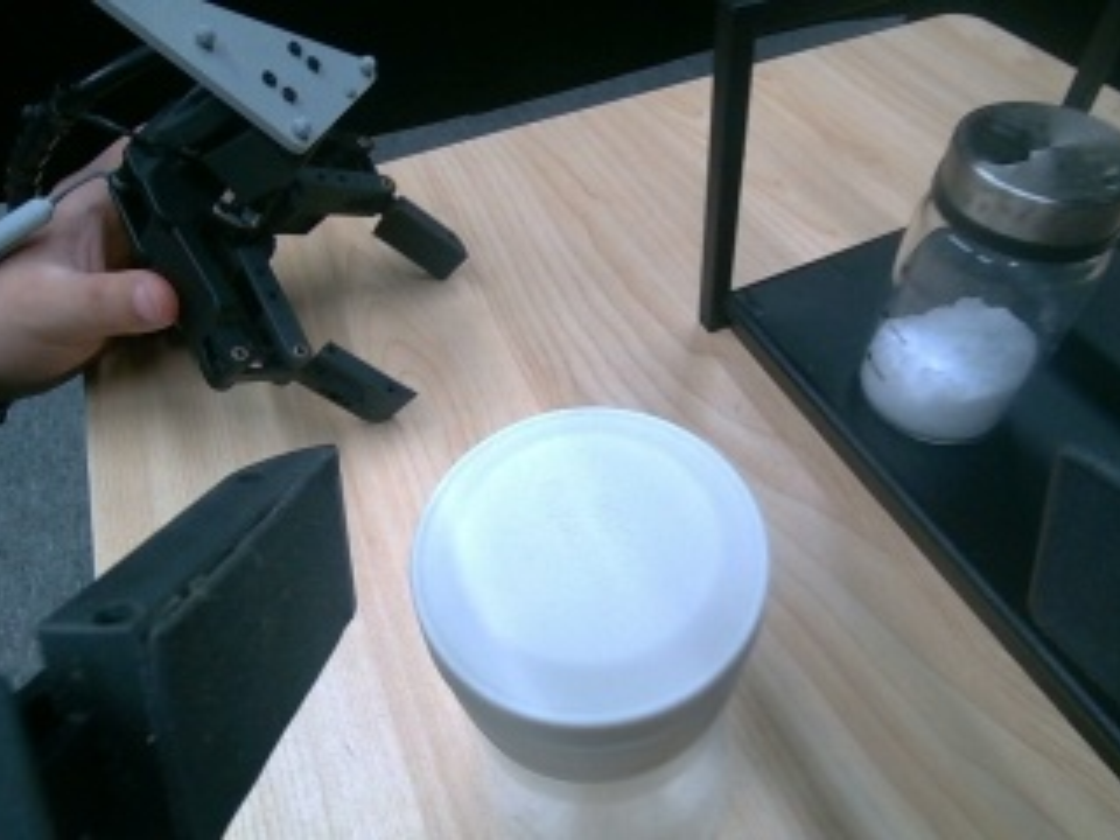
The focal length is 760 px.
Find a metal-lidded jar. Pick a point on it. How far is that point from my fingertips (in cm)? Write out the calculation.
Where the fingertips would meet: pixel (675, 464), depth ~ 11.2 cm
Metal-lidded jar: pixel (1041, 173), depth ~ 22.2 cm
Forward = object depth - fingertip depth = 22.2 - 11.2 = 11.0 cm
Right of the fingertips ~ 11.6 cm
Down from the fingertips ~ -7.9 cm
Distance = sqrt(forward**2 + right**2 + down**2) = sqrt(11.0**2 + 11.6**2 + (-7.9)**2) = 17.8 cm
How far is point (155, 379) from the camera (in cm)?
34.6
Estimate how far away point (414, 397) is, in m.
0.32
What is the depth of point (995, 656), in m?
0.26
